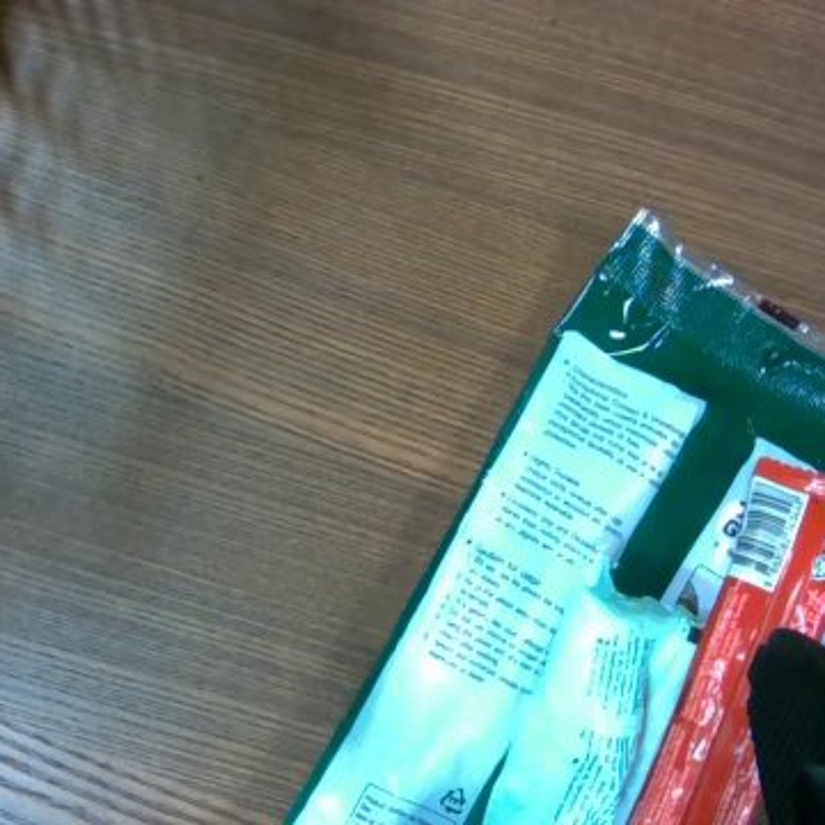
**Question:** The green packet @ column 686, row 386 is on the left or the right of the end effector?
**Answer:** right

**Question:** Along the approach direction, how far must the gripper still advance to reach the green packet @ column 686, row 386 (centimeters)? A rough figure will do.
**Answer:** 15

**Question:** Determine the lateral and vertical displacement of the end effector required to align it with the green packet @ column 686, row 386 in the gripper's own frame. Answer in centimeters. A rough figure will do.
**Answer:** right 11, down 3

